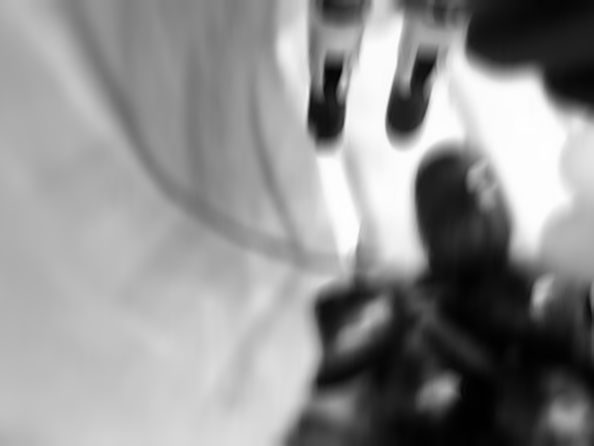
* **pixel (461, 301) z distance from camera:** 14.8 cm.
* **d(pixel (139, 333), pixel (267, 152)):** 5.5 cm.
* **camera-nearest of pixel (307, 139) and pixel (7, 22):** Pixel (7, 22).
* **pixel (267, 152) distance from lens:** 12.6 cm.
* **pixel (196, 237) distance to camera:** 12.9 cm.
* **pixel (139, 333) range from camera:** 12.9 cm.
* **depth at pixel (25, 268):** 12.3 cm.
